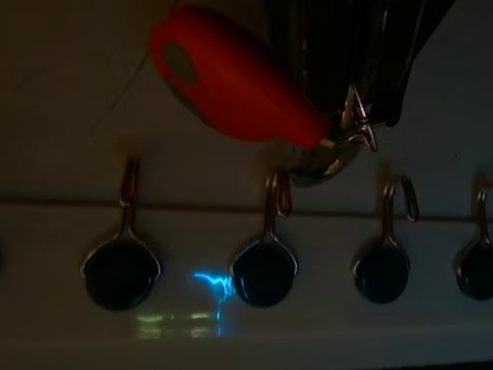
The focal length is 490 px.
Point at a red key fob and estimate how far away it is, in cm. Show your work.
Location: (224, 72)
Edges: (169, 18), (297, 146)
Apparent size = √((297 − 169)² + (146 − 18)²) = 181 px
Real size ≈ 3.7 cm
Distance from the camera = focal length × real size ÷ apparent size = 490 × 3.7 ÷ 181 = 10.0 cm
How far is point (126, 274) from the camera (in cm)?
12.7
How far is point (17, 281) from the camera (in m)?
0.122
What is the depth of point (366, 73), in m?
0.081
